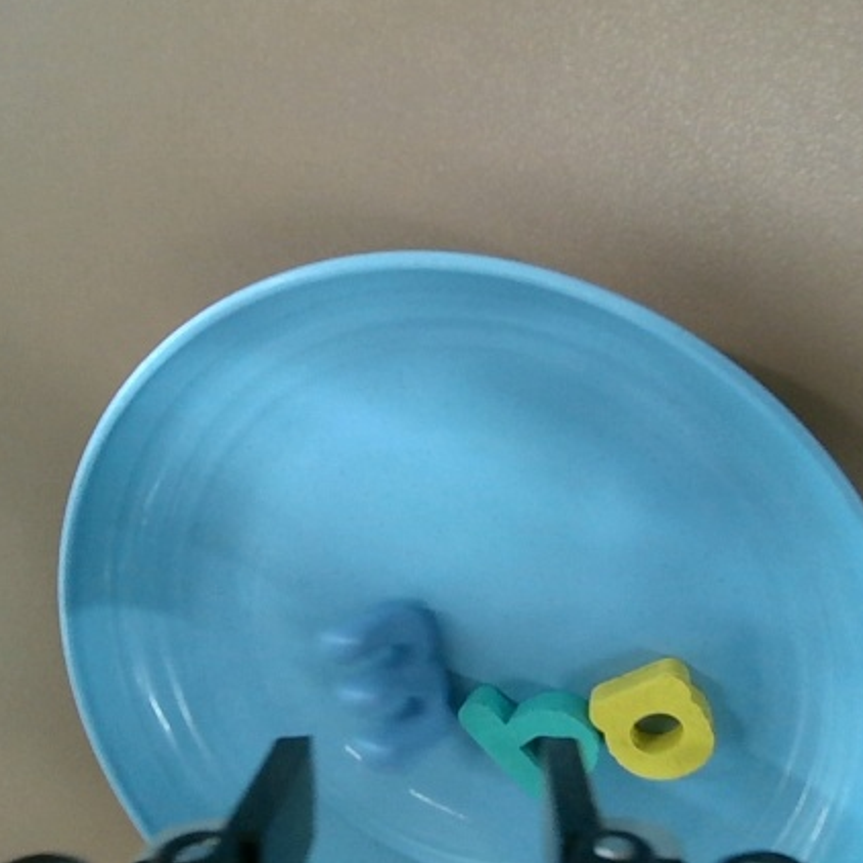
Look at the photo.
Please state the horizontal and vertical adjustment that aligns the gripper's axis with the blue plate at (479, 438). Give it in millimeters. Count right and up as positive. 11, 70
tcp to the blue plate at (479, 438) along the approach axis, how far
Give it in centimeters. 1.6
